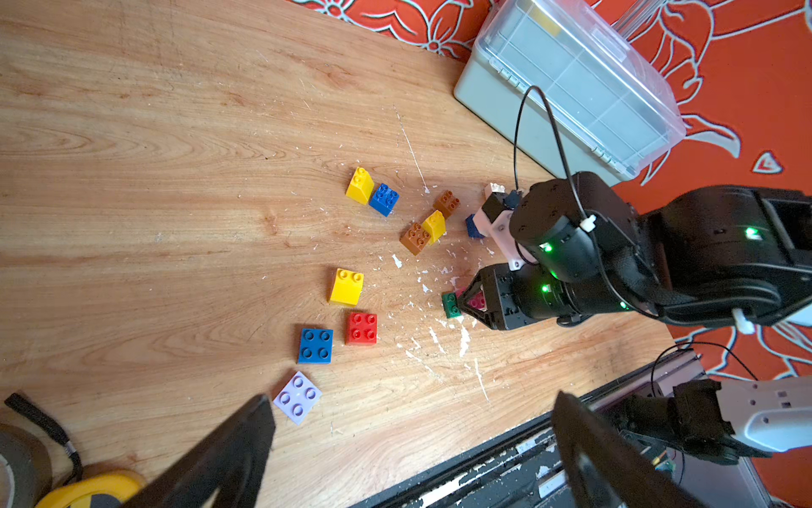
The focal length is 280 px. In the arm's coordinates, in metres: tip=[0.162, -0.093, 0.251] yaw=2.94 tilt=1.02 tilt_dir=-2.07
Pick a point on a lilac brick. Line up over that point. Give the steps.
Lilac brick: at (300, 394)
Spot straight below the gripper: (312, 406)
Offset right in the picture ≈ -0.012 m
Offset up in the picture ≈ 0.010 m
Picture right, in the arm's axes = (cos(yaw), sin(yaw)) = (cos(2.94), sin(2.94)) = (-0.980, 0.200)
Picture up, in the arm's axes = (-sin(yaw), cos(yaw)) = (-0.200, -0.980)
Move = offset right × picture right + offset up × picture up = -0.012 × (-0.980, 0.200) + 0.010 × (-0.200, -0.980) = (0.010, -0.012) m
Goal = tip + move = (0.162, -0.093) + (0.010, -0.012) = (0.172, -0.105) m
Length of the move = √(0.010² + (-0.012)²) = 0.016 m
Lined up before moving (within 0.02 m)? 0.016 < 0.02, so yes
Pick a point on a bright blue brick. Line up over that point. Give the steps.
Bright blue brick: at (317, 339)
Spot straight below the gripper: (312, 406)
Offset right in the picture ≈ -0.003 m
Offset up in the picture ≈ 0.058 m
Picture right, in the arm's axes = (cos(yaw), sin(yaw)) = (cos(2.94), sin(2.94)) = (-0.980, 0.200)
Picture up, in the arm's axes = (-sin(yaw), cos(yaw)) = (-0.200, -0.980)
Move = offset right × picture right + offset up × picture up = -0.003 × (-0.980, 0.200) + 0.058 × (-0.200, -0.980) = (-0.009, -0.057) m
Goal = tip + move = (0.162, -0.093) + (-0.009, -0.057) = (0.153, -0.150) m
Length of the move = √((-0.009)² + (-0.057)²) = 0.058 m
Lined up before moving (within 0.02 m)? 0.058 ≥ 0.02, so no
